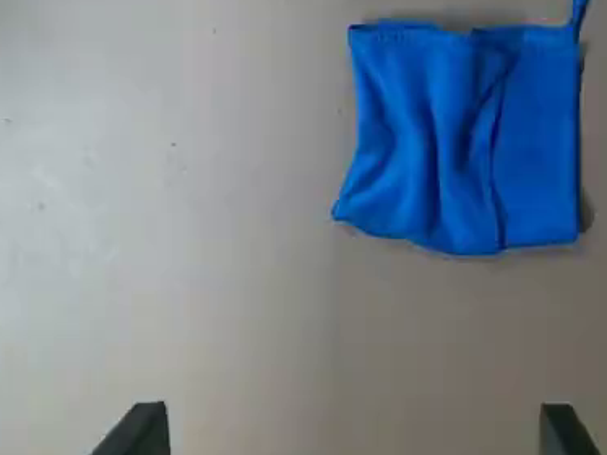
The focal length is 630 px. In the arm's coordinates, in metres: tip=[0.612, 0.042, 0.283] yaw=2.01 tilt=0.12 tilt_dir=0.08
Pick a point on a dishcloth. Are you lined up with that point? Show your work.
Dishcloth: at (463, 134)
Going straight down, the gripper lands at: (398, 182)
Gap right in the image: about 0.041 m
Gap up in the image: about 0.031 m
Image right, in the arm's axes = (cos(yaw), sin(yaw)) = (cos(2.01), sin(2.01)) = (-0.425, 0.905)
Image up, in the arm's axes = (-sin(yaw), cos(yaw)) = (-0.905, -0.425)
Move = gap right * image right + gap up * image up = 0.041 * (-0.425, 0.905) + 0.031 * (-0.905, -0.425) = (-0.045, 0.024) m
New position = tip + move = (0.612, 0.042) + (-0.045, 0.024) = (0.567, 0.066) m
Length of the move = sqrt((-0.045)^2 + 0.024^2) = 0.051 m
Lined up (within 0.02 m)? 0.051 >= 0.02, so no
